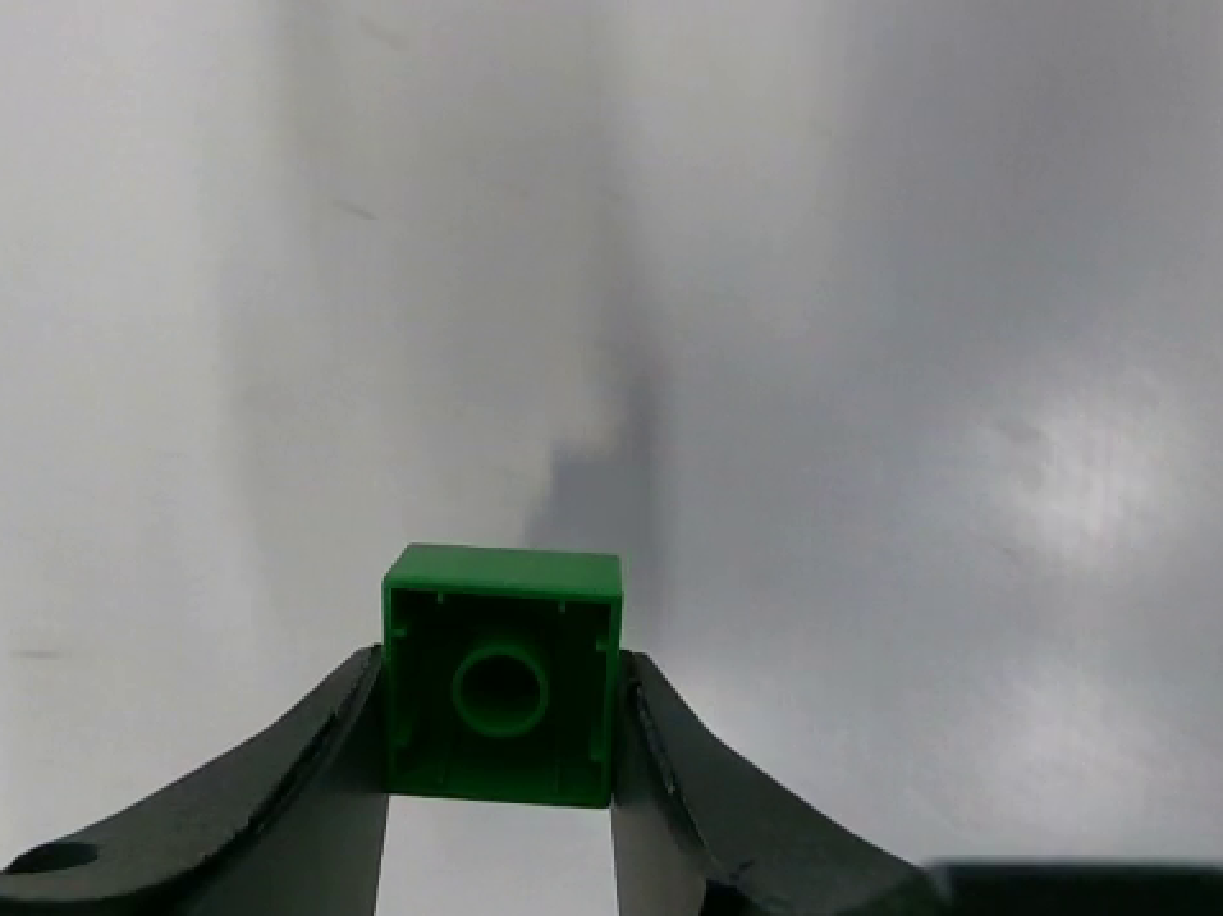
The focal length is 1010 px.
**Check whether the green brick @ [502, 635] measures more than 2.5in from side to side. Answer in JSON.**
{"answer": false}

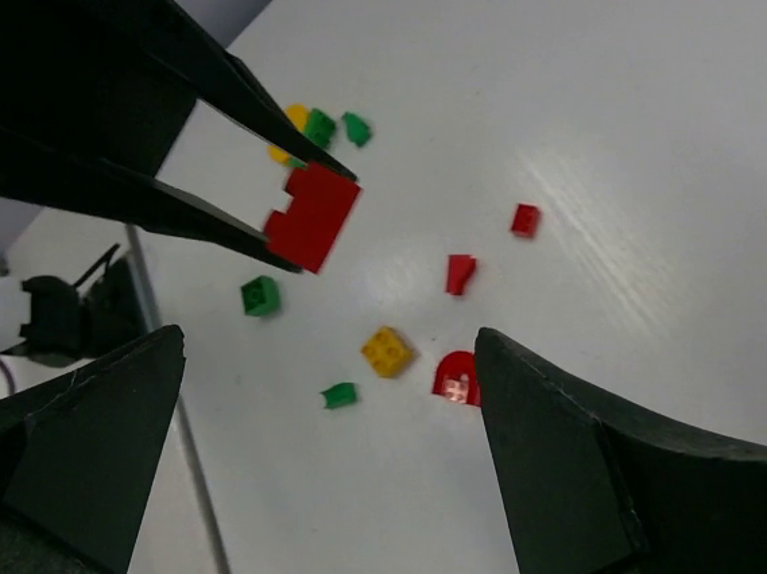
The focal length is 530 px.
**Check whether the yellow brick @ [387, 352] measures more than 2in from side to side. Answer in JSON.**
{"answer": false}

